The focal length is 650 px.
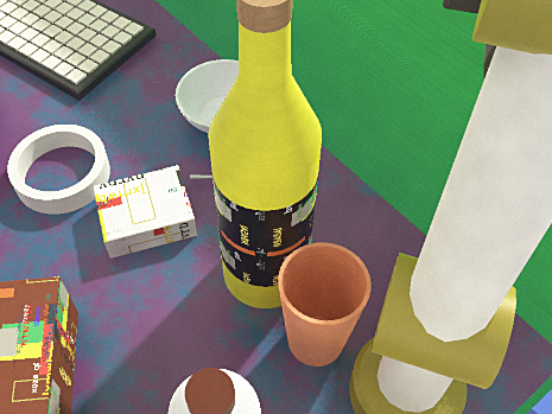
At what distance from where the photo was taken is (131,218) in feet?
1.909

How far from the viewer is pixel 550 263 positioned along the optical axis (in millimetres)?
803

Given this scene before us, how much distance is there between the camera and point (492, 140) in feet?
0.844

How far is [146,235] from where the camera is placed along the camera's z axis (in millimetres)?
580

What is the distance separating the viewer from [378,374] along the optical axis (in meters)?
0.492

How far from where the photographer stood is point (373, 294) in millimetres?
575

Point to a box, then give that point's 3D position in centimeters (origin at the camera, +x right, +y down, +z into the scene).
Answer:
(144, 211), at (-12.0, 0.4, 58.6)

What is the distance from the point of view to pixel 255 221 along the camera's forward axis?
17.87 inches

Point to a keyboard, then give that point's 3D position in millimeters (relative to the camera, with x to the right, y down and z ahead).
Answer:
[42,21], at (-277, -219, 755)

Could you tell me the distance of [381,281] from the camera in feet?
1.911
